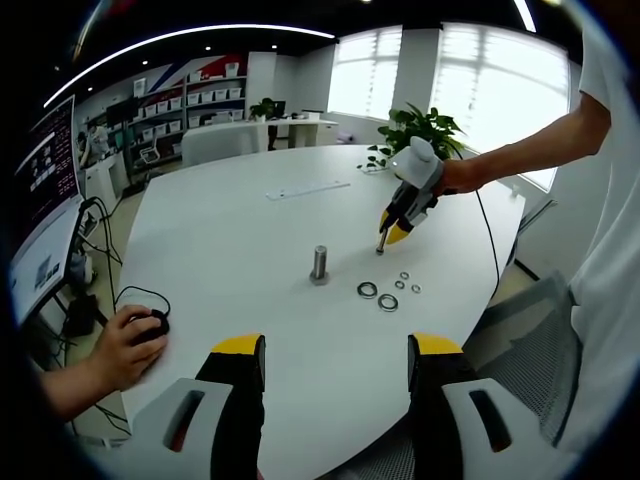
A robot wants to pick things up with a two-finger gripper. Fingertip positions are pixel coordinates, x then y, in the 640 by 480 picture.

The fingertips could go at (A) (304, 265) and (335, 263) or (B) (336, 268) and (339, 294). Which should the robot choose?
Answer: A

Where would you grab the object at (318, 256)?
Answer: [[306, 267], [331, 259]]

